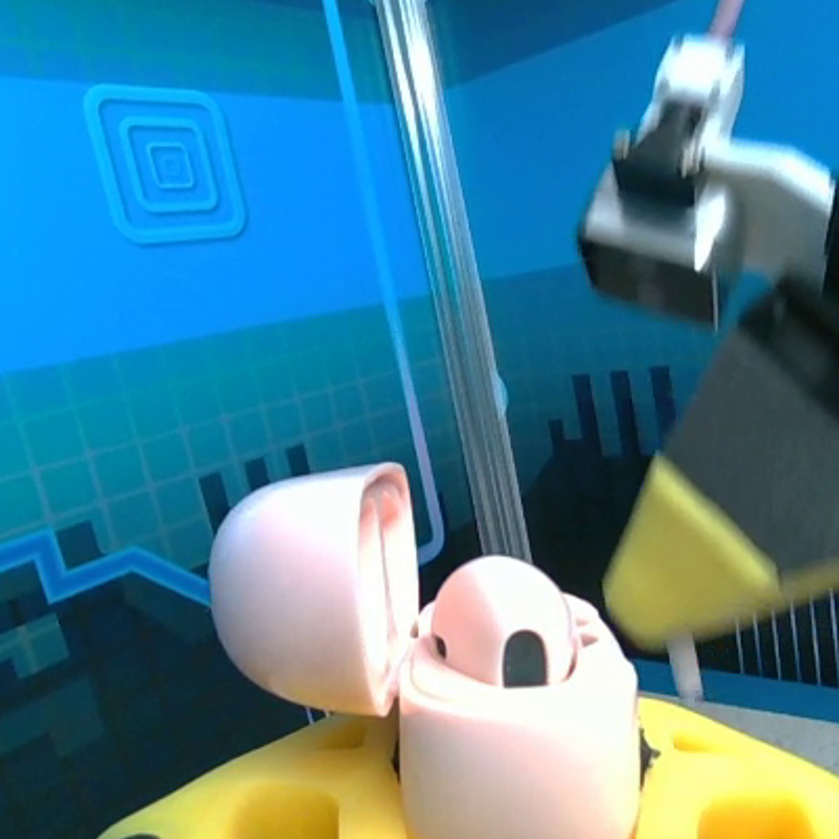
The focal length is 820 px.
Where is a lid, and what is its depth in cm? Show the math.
Pixel: (312, 565)
Edge pixels: (308, 476), (321, 708)
Size in pixels = √((321 - 308)² + (708 - 476)²) = 232 px
True size ≈ 1.9 cm
Depth = focal length · true size / size in pixels = 820 · 1.9 / 232 = 6.7 cm
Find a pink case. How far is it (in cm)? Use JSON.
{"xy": [522, 775], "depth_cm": 5.9}
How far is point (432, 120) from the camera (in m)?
0.805
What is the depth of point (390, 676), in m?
0.069
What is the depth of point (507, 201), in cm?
80.2
